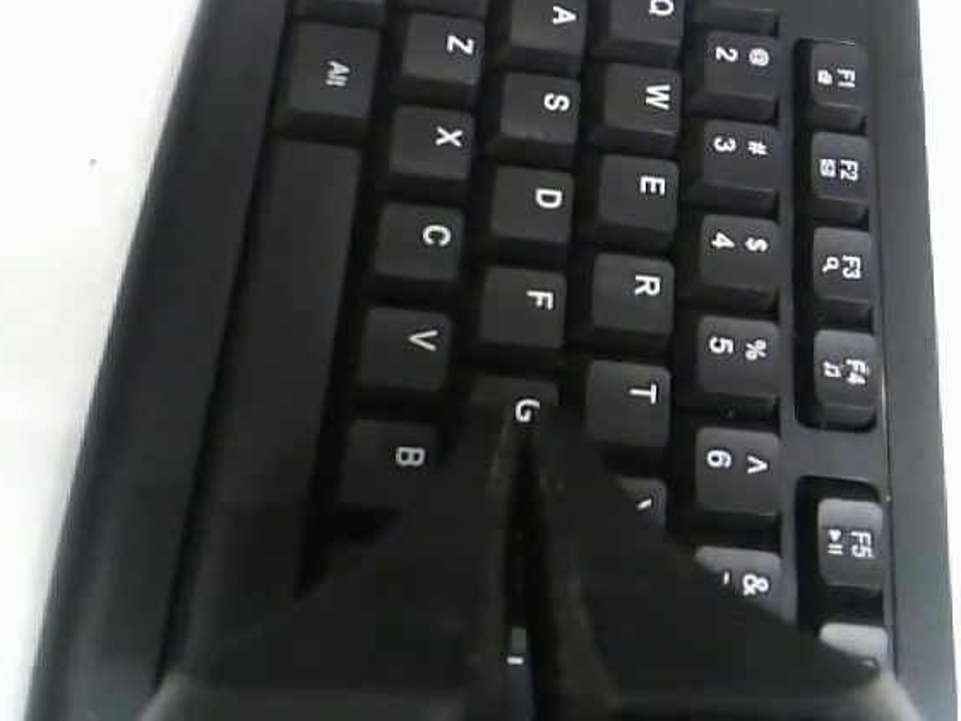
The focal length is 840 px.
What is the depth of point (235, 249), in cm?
14.4
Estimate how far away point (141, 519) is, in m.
0.13
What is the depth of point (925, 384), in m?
0.15
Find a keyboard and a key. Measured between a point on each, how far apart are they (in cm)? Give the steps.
Keyboard: at (514, 154), depth ≈ 15.3 cm
Key: at (328, 91), depth ≈ 15.2 cm
Offset across the image ≈ 3.5 cm
Depth offset = 15.3 - 15.2 = 0.1 cm
Straight-line distance = sqrt(offset across the image^2 + depth offset^2) = sqrt(3.5^2 + 0.1^2) = 3.5 cm
